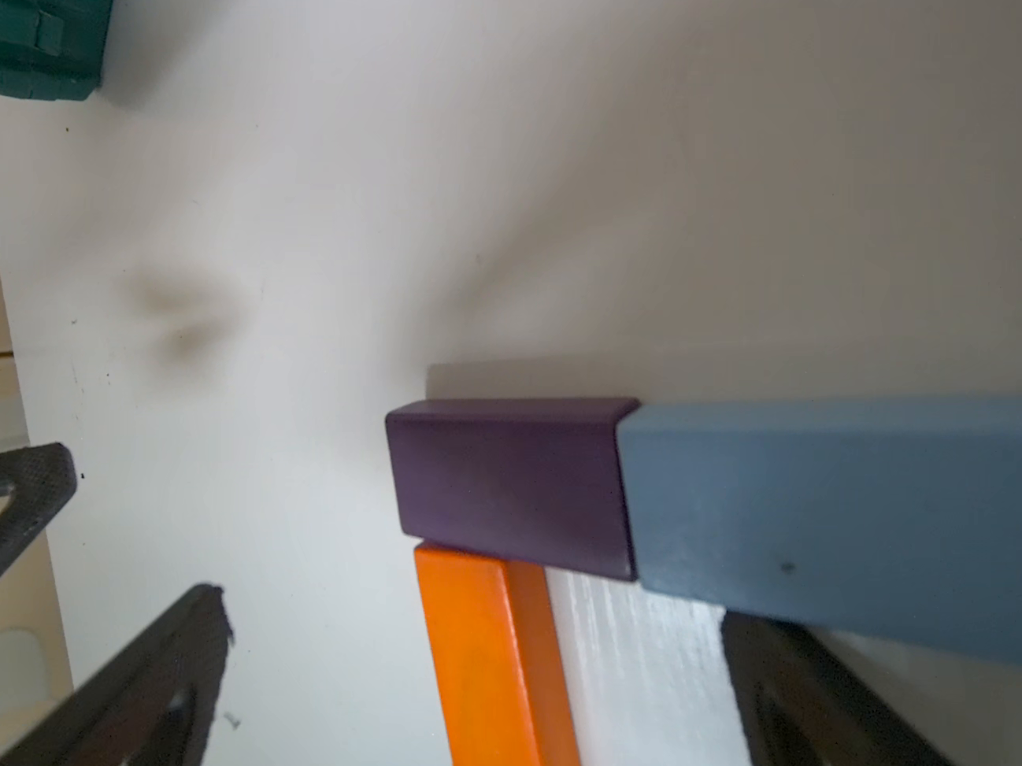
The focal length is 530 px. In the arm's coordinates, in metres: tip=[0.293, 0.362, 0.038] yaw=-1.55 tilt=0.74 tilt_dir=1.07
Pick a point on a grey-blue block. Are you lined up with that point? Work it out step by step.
Grey-blue block: pixel (952, 523)
Going straight down, the gripper lands at: (528, 574)
Gap right in the image ≈ 0.064 m
Gap up in the image ≈ 0.029 m
Image right, in the arm's axes = (cos(yaw), sin(yaw)) = (cos(-1.55), sin(-1.55)) = (0.021, -1.000)
Image up, in the arm's axes = (-sin(yaw), cos(yaw)) = (1.000, 0.021)
Move = gap right × image right + gap up × image up = 0.064 × (0.021, -1.000) + 0.029 × (1.000, 0.021) = (0.030, -0.063) m
Target = tip + move = (0.293, 0.362) + (0.030, -0.063) = (0.323, 0.299) m
Distance to move = √(0.030² + (-0.063)²) = 0.070 m
Lined up (within 0.02 m)? 0.070 ≥ 0.02, so no
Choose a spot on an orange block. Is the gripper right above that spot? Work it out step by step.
Orange block: pixel (500, 678)
Going straight down, the gripper lands at: (528, 574)
Gap right in the image ≈ -0.009 m
Gap up in the image ≈ -0.028 m
Image right, in the arm's axes = (cos(yaw), sin(yaw)) = (cos(-1.55), sin(-1.55)) = (0.021, -1.000)
Image up, in the arm's axes = (-sin(yaw), cos(yaw)) = (1.000, 0.021)
Move = gap right × image right + gap up × image up = -0.009 × (0.021, -1.000) + (-0.028) × (1.000, 0.021) = (-0.028, 0.008) m
Target = tip + move = (0.293, 0.362) + (-0.028, 0.008) = (0.265, 0.370) m
Distance to move = √((-0.028)² + 0.008²) = 0.029 m
Lined up (within 0.02 m)? 0.029 ≥ 0.02, so no
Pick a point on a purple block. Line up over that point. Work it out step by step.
Purple block: pixel (505, 468)
Going straight down, the gripper lands at: (528, 574)
Gap right in the image ≈ -0.006 m
Gap up in the image ≈ 0.020 m
Image right, in the arm's axes = (cos(yaw), sin(yaw)) = (cos(-1.55), sin(-1.55)) = (0.021, -1.000)
Image up, in the arm's axes = (-sin(yaw), cos(yaw)) = (1.000, 0.021)
Move = gap right × image right + gap up × image up = -0.006 × (0.021, -1.000) + 0.020 × (1.000, 0.021) = (0.020, 0.006) m
Target = tip + move = (0.293, 0.362) + (0.020, 0.006) = (0.313, 0.368) m
Distance to move = √(0.020² + 0.006²) = 0.021 m
Lined up before moving (within 0.02 m)? 0.021 ≥ 0.02, so no
